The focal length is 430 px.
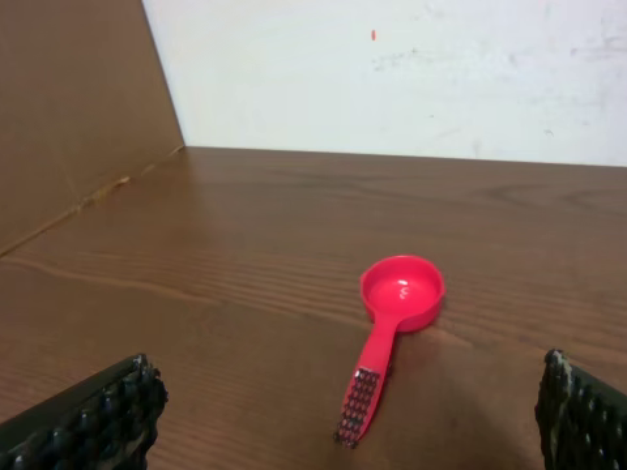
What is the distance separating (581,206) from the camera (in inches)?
17.25

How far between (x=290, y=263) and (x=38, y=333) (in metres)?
0.223

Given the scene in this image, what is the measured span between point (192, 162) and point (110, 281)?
0.981 ft

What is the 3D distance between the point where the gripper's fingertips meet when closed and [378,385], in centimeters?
19.3

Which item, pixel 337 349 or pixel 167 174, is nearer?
pixel 337 349

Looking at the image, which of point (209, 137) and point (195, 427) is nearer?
point (195, 427)

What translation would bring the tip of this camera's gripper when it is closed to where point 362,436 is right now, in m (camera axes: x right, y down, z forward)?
(0.022, 0.090, 0.162)

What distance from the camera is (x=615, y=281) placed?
0.337 metres

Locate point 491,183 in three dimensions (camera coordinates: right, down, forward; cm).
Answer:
(22.3, -6.4, 51.0)

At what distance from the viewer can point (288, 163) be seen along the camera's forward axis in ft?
2.081

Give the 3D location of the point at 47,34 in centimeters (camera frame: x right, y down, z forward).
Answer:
(-31.3, -23.7, 53.0)

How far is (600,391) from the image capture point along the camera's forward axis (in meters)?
0.074

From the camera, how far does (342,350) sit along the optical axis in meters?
0.317

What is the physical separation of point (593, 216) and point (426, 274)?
8.94 inches

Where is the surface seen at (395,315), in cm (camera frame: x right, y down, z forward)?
(6.5, 6.3, 33.1)

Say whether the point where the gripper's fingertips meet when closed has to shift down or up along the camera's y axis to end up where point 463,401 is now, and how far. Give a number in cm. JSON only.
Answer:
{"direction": "down", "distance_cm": 7.4}

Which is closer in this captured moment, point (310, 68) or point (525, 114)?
point (525, 114)

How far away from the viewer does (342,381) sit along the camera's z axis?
0.961 ft

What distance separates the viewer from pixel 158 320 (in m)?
0.376

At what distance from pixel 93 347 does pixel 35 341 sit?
0.184ft

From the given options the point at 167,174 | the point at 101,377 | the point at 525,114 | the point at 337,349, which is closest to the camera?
the point at 101,377

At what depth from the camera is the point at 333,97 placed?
2.000 ft

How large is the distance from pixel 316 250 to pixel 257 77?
332mm

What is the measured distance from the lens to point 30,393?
12.86 inches

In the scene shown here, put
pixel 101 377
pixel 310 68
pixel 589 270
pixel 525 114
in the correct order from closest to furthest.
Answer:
pixel 101 377 → pixel 589 270 → pixel 525 114 → pixel 310 68

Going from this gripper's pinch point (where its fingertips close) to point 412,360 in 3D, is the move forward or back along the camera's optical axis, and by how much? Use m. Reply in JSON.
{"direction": "forward", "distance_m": 0.204}

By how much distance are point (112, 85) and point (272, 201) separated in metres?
0.291
